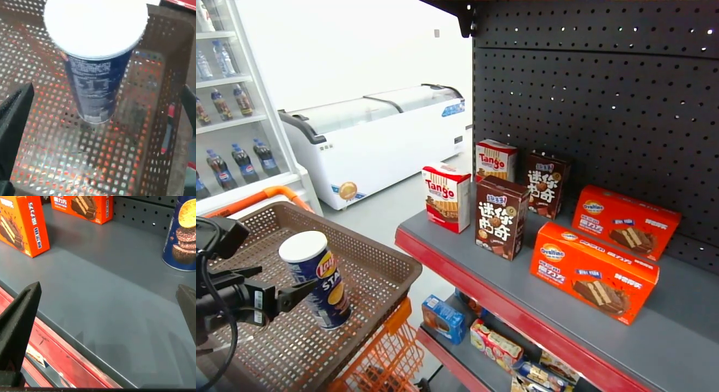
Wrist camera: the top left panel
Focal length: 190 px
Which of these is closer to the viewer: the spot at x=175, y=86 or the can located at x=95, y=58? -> The can located at x=95, y=58, by the look of it.
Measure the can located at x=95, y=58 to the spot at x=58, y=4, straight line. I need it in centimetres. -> 4.8 centimetres
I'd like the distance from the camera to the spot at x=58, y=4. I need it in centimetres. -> It's about 13.4 centimetres away.
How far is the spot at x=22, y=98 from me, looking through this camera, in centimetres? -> Around 10.9 centimetres.
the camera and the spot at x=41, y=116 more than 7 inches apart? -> Yes.
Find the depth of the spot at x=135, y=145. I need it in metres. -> 0.306 metres or so.
